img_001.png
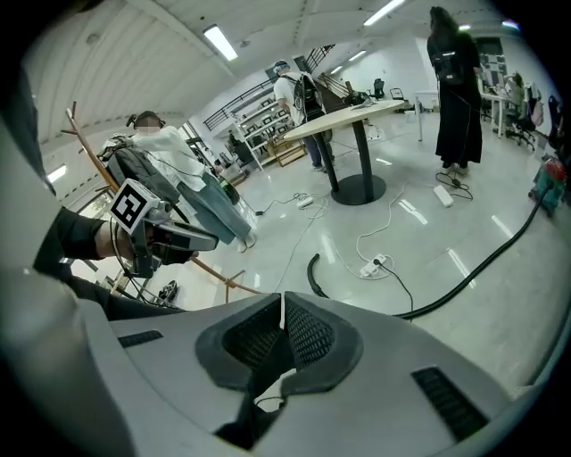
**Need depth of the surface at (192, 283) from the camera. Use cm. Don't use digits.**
one hundred fifty-one centimetres

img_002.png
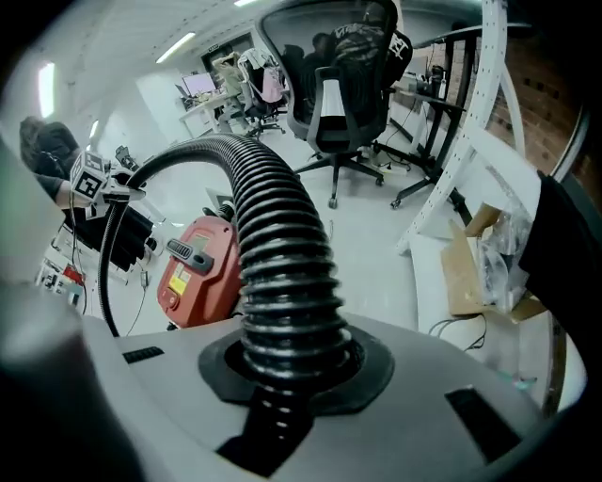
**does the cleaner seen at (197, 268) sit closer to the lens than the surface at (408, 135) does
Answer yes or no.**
yes

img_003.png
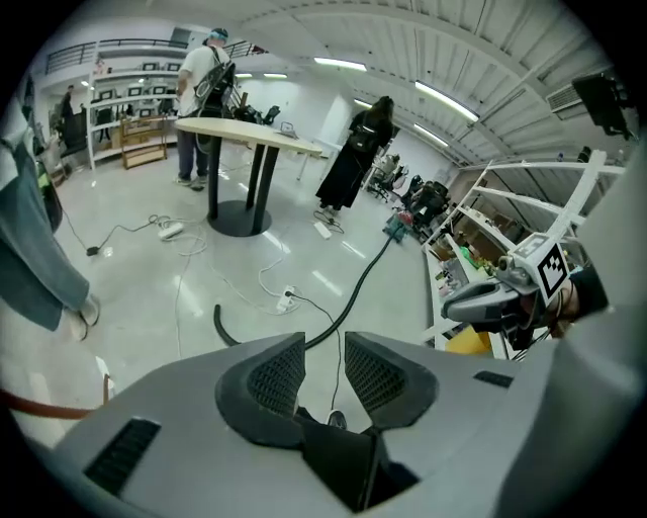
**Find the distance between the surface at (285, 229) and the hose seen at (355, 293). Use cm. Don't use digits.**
eighty-five centimetres

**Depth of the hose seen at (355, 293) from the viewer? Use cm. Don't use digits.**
one hundred seventeen centimetres

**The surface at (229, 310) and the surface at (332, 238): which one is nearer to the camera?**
the surface at (229, 310)

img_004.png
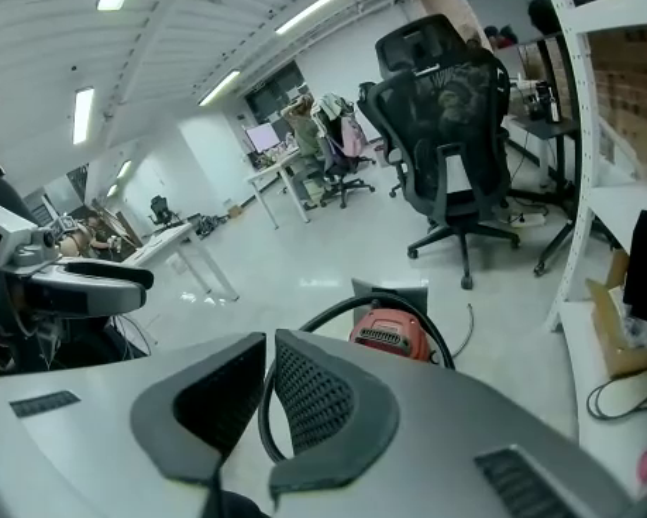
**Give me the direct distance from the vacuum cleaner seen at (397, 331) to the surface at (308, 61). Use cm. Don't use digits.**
five hundred forty-three centimetres

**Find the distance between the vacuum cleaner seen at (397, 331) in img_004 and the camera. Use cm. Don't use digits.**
fifty-seven centimetres

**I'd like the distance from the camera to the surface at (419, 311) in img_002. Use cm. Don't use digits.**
thirty-six centimetres

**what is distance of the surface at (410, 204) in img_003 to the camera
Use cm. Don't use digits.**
two hundred ninety-eight centimetres

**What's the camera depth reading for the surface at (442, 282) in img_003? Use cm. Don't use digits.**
one hundred fifty centimetres

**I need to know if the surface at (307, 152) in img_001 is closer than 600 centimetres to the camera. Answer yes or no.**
yes

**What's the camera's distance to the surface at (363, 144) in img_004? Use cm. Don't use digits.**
two hundred twelve centimetres

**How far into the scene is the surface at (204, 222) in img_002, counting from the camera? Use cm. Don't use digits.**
thirty-one centimetres

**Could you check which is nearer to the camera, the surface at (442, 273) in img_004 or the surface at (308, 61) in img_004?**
the surface at (442, 273) in img_004

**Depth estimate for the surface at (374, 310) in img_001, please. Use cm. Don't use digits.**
fifty-seven centimetres

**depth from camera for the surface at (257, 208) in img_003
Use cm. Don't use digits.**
one hundred eight centimetres

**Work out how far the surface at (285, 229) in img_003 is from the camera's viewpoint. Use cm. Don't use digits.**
one hundred forty centimetres

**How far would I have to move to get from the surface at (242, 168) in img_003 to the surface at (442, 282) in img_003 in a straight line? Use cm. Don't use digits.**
three hundred twenty centimetres

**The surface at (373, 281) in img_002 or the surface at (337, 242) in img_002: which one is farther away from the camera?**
the surface at (337, 242) in img_002

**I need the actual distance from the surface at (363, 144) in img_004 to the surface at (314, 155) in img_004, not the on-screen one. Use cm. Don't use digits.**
fifty-five centimetres

